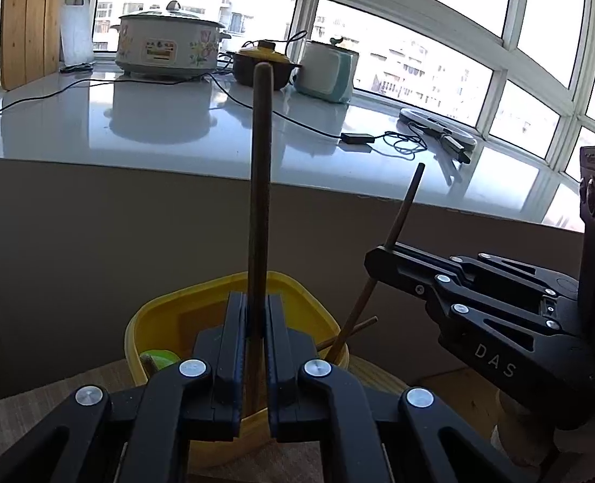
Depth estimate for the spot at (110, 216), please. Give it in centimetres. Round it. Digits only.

29

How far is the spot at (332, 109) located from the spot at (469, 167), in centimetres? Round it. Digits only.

33

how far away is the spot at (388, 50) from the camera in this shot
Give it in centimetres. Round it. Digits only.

98

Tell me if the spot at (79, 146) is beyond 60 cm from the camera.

No

